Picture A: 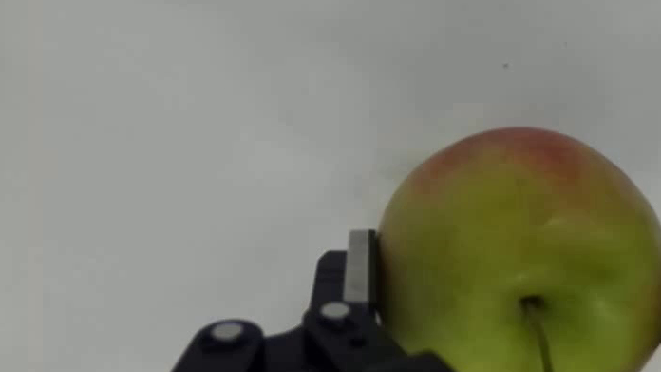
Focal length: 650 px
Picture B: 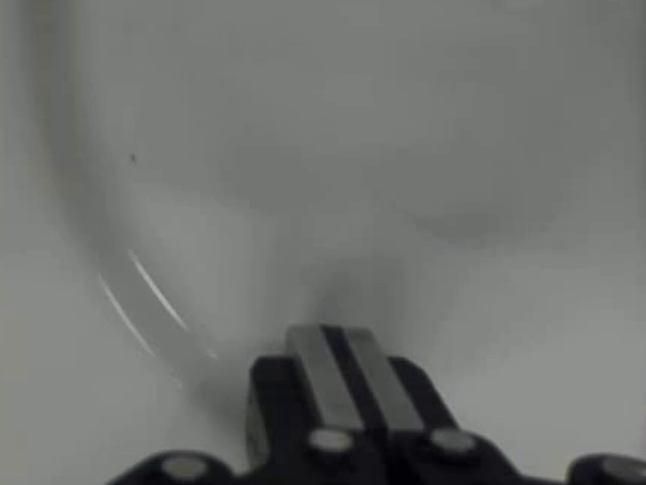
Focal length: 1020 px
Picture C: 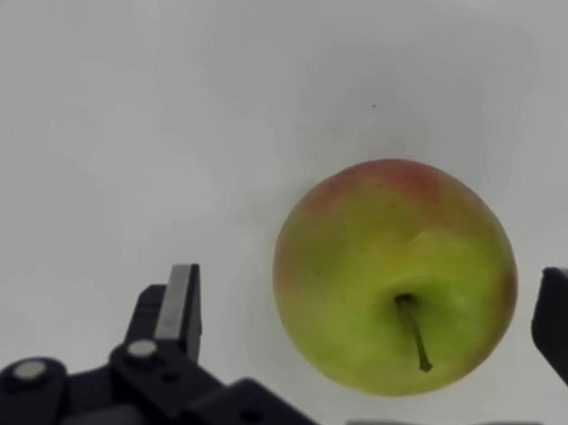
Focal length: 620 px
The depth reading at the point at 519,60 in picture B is 0.170 metres.
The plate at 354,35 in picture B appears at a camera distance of 0.167 metres.
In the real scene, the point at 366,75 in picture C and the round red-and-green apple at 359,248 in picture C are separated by 0.079 metres, point to point.
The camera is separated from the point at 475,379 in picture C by 0.248 metres.
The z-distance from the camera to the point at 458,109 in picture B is 0.171 metres.
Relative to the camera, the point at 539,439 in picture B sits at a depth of 0.182 metres.
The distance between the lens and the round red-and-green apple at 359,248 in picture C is 0.157 metres.
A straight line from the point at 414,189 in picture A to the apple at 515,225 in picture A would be 0.027 metres long.
